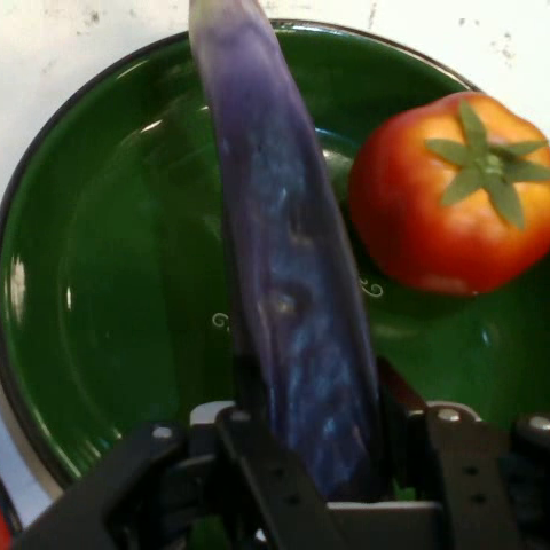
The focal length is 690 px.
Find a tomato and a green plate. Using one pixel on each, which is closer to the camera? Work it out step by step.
Tomato: pixel (450, 191), depth ≈ 23.3 cm
Green plate: pixel (109, 297), depth ≈ 27.1 cm
Compare the depths: 23.3 < 27.1
Answer: tomato
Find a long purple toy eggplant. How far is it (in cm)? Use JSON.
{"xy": [297, 303], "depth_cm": 16.9}
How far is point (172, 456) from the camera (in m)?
0.13
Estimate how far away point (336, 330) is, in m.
0.17
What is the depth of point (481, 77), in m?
0.33
